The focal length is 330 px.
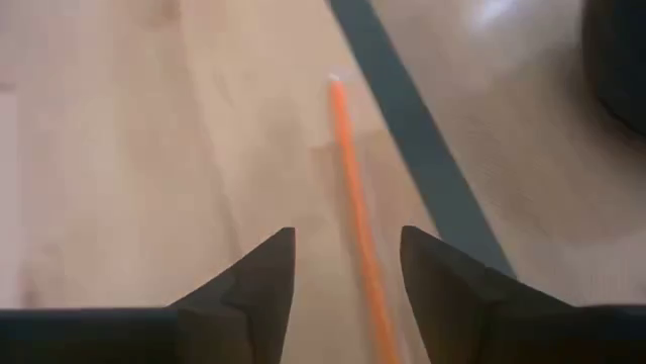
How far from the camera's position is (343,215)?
0.156 m

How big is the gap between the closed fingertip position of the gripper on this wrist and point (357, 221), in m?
0.046

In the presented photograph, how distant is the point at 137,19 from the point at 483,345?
23.3cm

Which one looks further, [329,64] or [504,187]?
[329,64]

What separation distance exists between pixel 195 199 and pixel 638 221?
0.707ft

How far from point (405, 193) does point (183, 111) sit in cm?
12.3

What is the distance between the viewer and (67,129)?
0.557 ft

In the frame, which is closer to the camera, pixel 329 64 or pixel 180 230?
pixel 180 230

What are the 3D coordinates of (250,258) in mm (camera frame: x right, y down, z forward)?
(-17, 18, 78)

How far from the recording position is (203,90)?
17.9 centimetres

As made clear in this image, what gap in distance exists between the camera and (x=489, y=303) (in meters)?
0.061

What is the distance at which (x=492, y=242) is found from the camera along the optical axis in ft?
0.503

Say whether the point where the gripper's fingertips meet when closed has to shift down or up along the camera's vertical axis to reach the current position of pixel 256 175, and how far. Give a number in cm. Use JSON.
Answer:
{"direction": "up", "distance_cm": 2.3}

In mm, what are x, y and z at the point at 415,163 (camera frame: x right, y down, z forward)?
(48, -11, 167)

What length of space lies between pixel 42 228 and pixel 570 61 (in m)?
0.296

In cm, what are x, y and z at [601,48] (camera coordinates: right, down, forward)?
(12.8, -6.2, 14.9)

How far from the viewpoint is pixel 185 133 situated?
170mm

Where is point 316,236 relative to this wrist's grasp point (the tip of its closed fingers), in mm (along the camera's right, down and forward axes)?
(-12, 5, 44)

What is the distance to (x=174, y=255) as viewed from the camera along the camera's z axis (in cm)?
14.9

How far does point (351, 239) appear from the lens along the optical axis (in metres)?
0.153

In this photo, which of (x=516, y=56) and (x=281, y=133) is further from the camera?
(x=516, y=56)

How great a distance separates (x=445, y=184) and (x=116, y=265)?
0.523ft

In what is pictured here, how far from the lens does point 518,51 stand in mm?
194

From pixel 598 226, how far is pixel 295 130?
0.511ft

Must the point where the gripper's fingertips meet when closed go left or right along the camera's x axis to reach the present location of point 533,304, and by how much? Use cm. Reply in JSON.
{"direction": "right", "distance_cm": 2.8}
